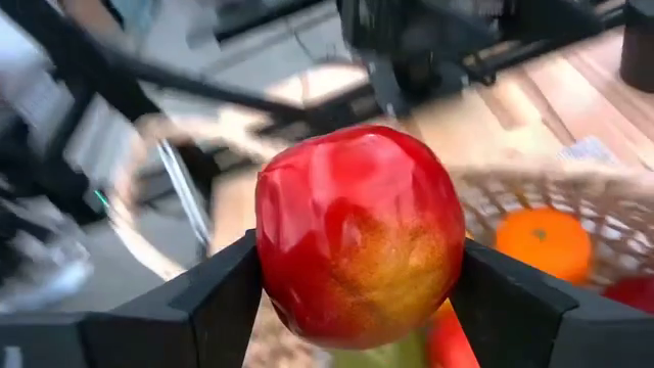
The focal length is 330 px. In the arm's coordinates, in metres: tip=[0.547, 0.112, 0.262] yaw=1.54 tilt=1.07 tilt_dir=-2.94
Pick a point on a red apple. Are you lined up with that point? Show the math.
Red apple: pixel (360, 235)
Where the gripper would land, going straight down: (356, 242)
Error right in the image ≈ 0.009 m
Error up in the image ≈ -0.015 m (as if seen from straight overhead; perspective puts the point's pixel above the landing spot)
Image right, in the arm's axes = (cos(yaw), sin(yaw)) = (cos(1.54), sin(1.54)) = (0.031, 1.000)
Image up, in the arm's axes = (-sin(yaw), cos(yaw)) = (-1.000, 0.031)
Move = error right × image right + error up × image up = 0.009 × (0.031, 1.000) + (-0.015) × (-1.000, 0.031) = (0.015, 0.009) m
Target = tip + move = (0.547, 0.112) + (0.015, 0.009) = (0.562, 0.121) m
Length of the move = √(0.015² + 0.009²) = 0.017 m
Lined up (within 0.02 m)? 0.017 < 0.02, so yes
